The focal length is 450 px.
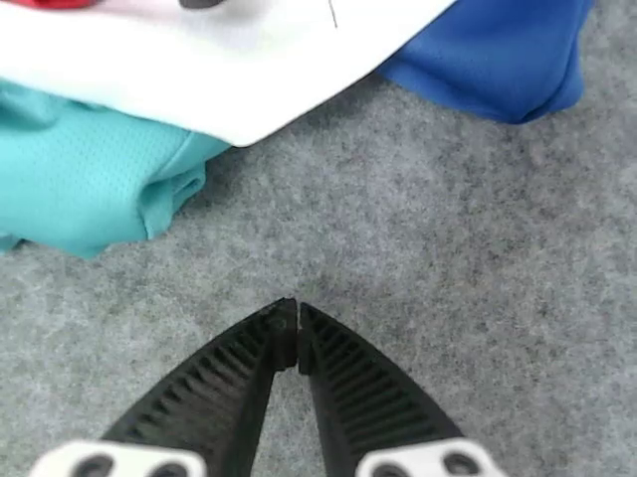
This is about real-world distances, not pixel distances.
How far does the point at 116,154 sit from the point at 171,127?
0.048ft

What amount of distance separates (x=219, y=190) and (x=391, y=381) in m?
0.081

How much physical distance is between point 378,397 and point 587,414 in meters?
0.090

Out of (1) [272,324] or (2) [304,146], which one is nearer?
(1) [272,324]

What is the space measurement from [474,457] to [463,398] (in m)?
0.071

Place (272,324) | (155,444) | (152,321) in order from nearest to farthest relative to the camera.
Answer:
(155,444) → (272,324) → (152,321)

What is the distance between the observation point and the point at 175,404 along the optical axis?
0.084 m

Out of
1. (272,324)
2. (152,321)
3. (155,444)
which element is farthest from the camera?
(152,321)

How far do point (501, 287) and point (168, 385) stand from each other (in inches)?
4.03

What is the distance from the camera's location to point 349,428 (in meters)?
0.081

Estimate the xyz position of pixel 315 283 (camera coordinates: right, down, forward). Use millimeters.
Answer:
(-4, 14, 140)

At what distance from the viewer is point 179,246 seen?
139mm

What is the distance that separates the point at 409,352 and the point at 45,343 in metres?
0.110

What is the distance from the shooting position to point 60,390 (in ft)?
0.437

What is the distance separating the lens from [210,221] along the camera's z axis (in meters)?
0.140

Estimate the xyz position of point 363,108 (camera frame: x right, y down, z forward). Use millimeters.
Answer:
(12, -42, 146)

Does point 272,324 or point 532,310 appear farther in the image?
point 532,310

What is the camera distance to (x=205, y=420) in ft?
0.264

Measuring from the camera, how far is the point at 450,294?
142 millimetres

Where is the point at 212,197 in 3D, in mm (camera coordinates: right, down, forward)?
(-36, -13, 141)

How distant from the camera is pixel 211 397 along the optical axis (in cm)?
8.7

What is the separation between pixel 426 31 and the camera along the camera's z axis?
0.133 meters
